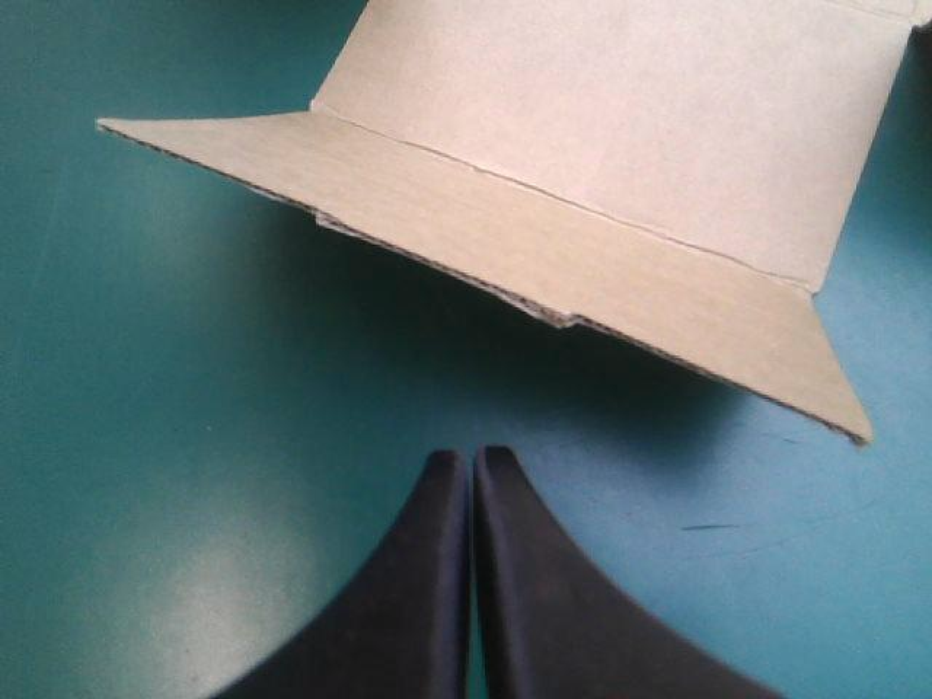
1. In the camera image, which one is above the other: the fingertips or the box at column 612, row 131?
the box at column 612, row 131
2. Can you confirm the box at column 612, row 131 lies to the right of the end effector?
yes
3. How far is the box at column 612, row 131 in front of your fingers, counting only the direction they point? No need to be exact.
6 inches
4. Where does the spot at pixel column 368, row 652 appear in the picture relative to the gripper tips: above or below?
below
